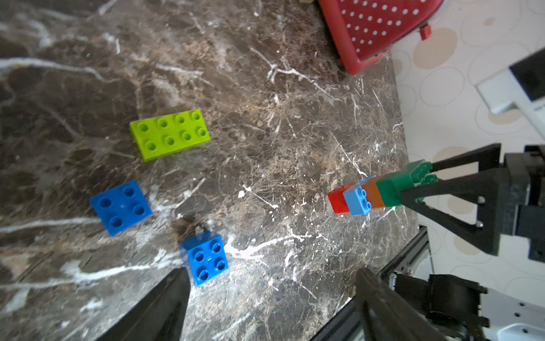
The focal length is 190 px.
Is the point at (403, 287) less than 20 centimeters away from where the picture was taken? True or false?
false
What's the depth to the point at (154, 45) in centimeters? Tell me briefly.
Close to 20.0 centimeters.
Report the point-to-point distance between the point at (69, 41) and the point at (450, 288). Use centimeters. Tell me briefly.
61.5 centimeters or so.
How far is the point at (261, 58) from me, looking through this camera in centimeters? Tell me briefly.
Depth: 28.6 centimeters.
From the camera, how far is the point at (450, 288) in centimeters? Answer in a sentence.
I'd estimate 34.9 centimeters.
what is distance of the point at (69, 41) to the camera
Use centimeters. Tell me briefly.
Approximately 16.0 centimeters.
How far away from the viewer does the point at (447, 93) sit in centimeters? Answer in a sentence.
I'd say 57.3 centimeters.
